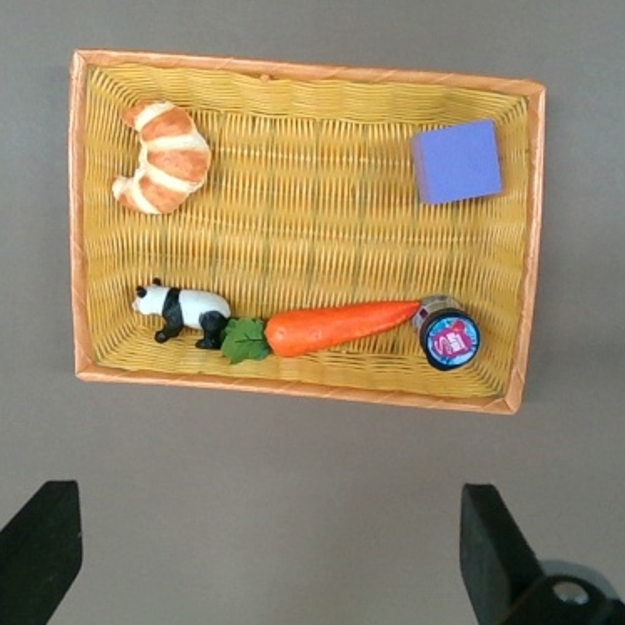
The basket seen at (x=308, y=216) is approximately 28.0 cm in width.
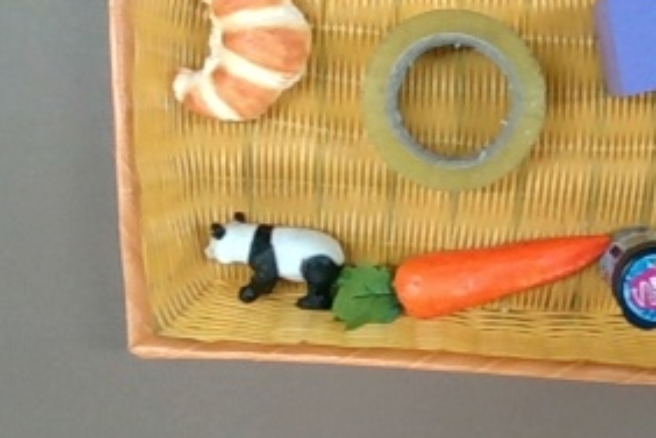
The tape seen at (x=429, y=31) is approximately 11.0 cm in width.
